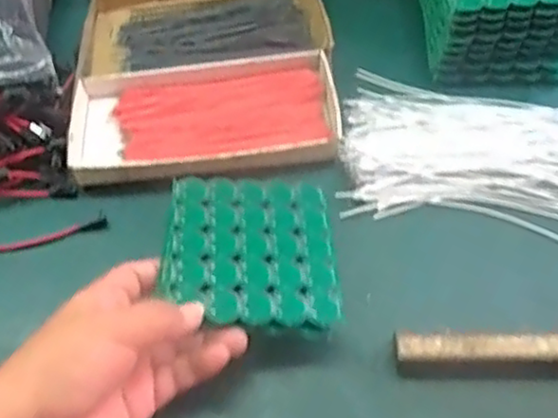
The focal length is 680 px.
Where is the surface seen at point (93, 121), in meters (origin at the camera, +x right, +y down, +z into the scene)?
(-0.138, -0.065, 0.493)

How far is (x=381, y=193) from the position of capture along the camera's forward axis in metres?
0.45

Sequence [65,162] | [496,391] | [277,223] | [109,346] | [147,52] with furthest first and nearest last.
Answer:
1. [147,52]
2. [65,162]
3. [277,223]
4. [496,391]
5. [109,346]

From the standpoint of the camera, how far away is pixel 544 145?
0.45m

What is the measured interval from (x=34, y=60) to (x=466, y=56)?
30.8cm

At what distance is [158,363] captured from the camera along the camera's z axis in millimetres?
358

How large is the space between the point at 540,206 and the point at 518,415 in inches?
5.42

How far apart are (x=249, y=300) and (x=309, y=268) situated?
1.67 inches

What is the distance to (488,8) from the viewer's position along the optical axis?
0.46 m

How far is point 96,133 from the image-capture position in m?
0.49

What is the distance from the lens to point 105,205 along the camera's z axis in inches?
18.06

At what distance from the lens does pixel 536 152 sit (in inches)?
17.71

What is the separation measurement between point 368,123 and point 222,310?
0.18 m

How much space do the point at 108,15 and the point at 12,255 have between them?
232 millimetres

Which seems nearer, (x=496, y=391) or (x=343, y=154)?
(x=496, y=391)

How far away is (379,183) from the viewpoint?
0.45 meters

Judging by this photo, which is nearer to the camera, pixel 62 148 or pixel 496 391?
pixel 496 391

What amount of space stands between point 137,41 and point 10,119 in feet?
0.41

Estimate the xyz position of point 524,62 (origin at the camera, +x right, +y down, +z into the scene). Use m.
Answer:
(0.173, -0.105, 0.493)

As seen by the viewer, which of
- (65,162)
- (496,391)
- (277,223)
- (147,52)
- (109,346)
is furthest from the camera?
(147,52)

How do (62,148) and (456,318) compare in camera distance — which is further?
(62,148)

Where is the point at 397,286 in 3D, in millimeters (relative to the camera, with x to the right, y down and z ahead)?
(69, 46, 413)

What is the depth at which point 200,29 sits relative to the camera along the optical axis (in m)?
0.54
